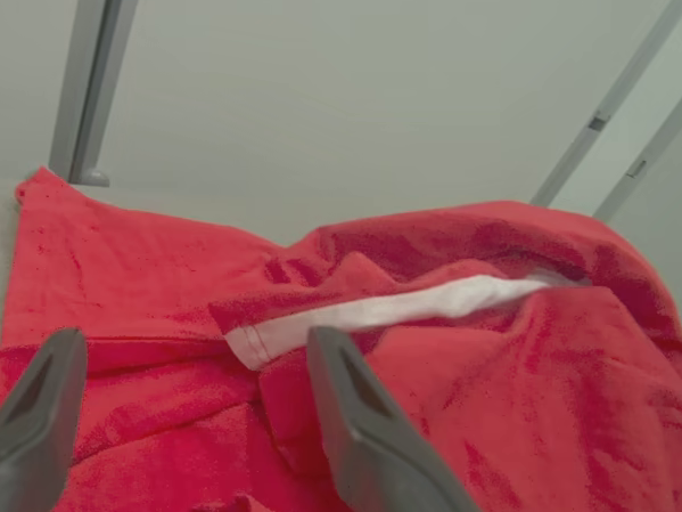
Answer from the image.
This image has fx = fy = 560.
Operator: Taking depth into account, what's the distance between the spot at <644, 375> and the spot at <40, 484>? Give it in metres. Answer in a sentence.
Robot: The spot at <40, 484> lies at a distance from the spot at <644, 375> of about 0.229m.
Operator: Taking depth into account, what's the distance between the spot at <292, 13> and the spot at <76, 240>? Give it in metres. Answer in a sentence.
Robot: The spot at <76, 240> lies at a distance from the spot at <292, 13> of about 0.561m.
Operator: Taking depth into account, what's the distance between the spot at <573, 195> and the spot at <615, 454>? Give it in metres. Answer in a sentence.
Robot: The spot at <615, 454> lies at a distance from the spot at <573, 195> of about 1.171m.
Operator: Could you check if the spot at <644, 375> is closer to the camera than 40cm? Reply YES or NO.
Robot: YES
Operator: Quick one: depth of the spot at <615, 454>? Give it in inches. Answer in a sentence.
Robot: The distance between the lens and the spot at <615, 454> is 8.6in.
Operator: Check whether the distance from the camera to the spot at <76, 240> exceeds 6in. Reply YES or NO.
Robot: YES
